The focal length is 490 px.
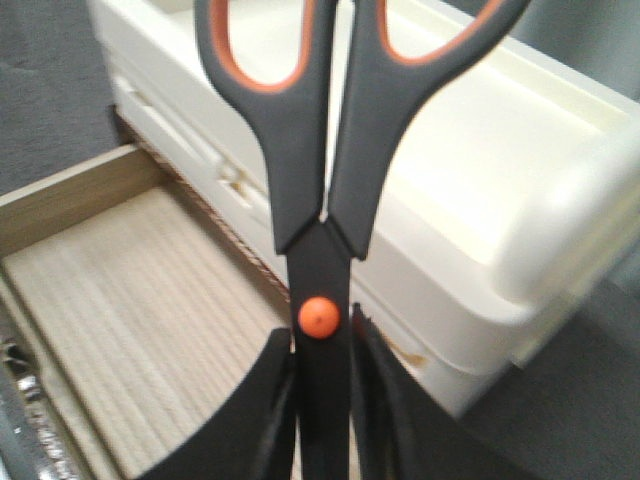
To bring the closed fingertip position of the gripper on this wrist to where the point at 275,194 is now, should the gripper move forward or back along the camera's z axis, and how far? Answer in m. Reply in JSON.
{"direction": "back", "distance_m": 0.020}

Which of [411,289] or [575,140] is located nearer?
[411,289]

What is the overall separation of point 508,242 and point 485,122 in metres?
0.188

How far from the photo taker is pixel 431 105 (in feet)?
1.240

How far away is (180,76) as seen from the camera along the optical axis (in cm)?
30.6

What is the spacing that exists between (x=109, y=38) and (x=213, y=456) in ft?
1.178

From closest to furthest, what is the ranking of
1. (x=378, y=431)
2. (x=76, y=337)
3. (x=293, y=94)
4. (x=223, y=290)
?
(x=378, y=431) < (x=293, y=94) < (x=76, y=337) < (x=223, y=290)

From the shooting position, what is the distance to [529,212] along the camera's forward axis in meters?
0.199

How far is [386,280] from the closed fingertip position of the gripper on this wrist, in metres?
0.127

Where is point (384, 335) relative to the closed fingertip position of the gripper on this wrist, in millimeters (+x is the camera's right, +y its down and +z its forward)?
(33, 26, 149)

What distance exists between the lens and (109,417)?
31.7cm

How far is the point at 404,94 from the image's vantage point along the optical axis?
0.090m

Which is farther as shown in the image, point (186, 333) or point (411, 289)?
point (186, 333)

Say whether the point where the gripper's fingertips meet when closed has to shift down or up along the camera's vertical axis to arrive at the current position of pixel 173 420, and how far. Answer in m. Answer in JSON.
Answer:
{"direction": "down", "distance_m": 0.093}

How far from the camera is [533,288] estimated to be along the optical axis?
0.206 metres

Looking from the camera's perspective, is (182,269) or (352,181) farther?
(182,269)

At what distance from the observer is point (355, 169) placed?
0.306 feet

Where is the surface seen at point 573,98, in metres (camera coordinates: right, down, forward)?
(0.191, -0.097, 0.370)

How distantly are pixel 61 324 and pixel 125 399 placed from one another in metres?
0.077

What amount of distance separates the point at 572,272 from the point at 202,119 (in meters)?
0.226

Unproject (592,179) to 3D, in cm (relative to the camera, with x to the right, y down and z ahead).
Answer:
(11.1, -2.0, 19.9)

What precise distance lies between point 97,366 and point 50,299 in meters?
0.069

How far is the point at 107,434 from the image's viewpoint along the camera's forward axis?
31.1 cm

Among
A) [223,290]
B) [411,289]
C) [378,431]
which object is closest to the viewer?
[378,431]

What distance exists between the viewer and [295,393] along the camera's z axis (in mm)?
97

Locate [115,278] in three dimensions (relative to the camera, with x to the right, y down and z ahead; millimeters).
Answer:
(-157, 39, 386)

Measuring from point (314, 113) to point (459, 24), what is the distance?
353 millimetres
